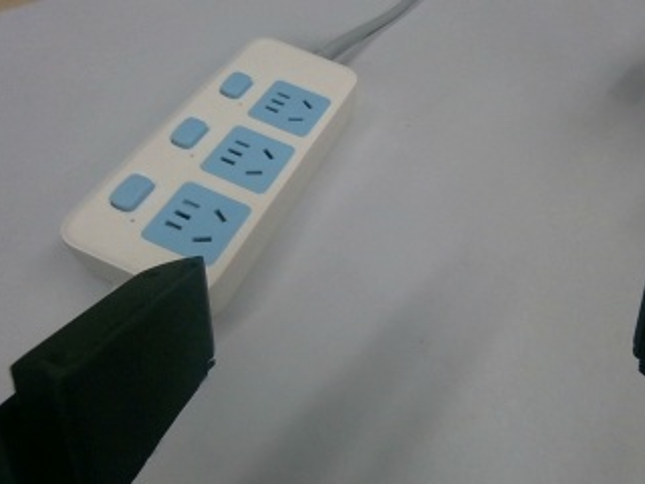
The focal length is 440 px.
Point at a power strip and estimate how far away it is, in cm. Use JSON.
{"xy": [196, 196], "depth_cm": 19.5}
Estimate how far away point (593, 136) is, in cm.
31.1
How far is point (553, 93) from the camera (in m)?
0.33
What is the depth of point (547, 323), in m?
0.22
